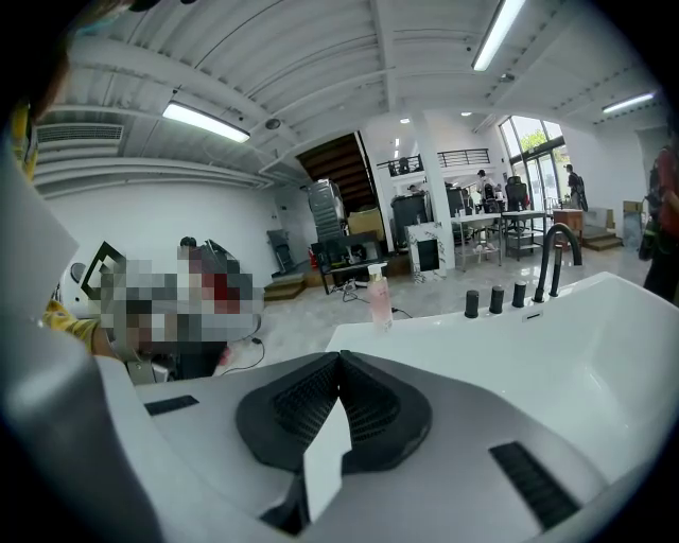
<question>Where along the depth axis is the bottle at (380, 297), counting from the camera? Answer in metres. Just the number.</question>
<answer>0.47</answer>
<question>The point at (422, 225) to the bottle at (380, 297), how far? Answer in metres. Just the number.</question>
<answer>1.86</answer>
<question>Would the point at (232, 248) be farther from the viewpoint than the point at (422, 225)? Return a boolean.</question>
<answer>True</answer>
<question>Relative to the camera, is the point at (427, 140) nearer than the point at (307, 175)? Return a boolean.</question>
<answer>True</answer>
<question>Which is at a greater distance from the camera, the point at (323, 176) or the point at (334, 305)?</question>
<answer>point at (323, 176)</answer>
<question>Under 2 meters from the camera, the point at (383, 242)? Return a boolean.</question>
<answer>False</answer>
